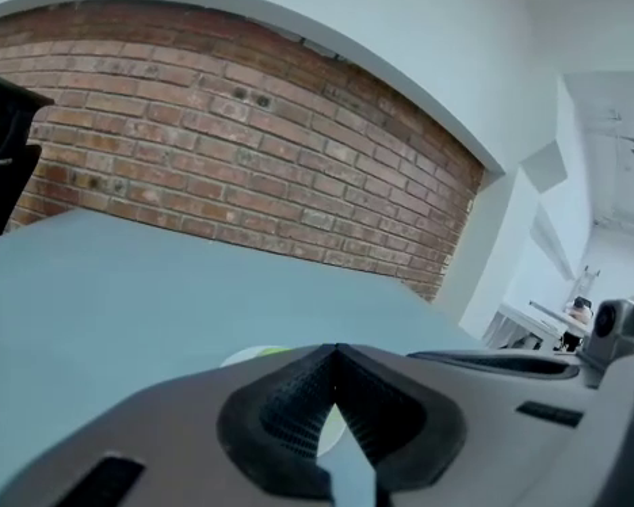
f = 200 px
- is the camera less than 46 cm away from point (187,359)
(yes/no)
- yes
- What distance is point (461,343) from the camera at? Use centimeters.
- about 42.1 cm
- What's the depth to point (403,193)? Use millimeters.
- about 717 mm
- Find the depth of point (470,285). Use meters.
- about 0.827 m
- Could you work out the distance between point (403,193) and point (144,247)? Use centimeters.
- about 82.2 cm
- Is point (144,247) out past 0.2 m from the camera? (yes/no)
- yes
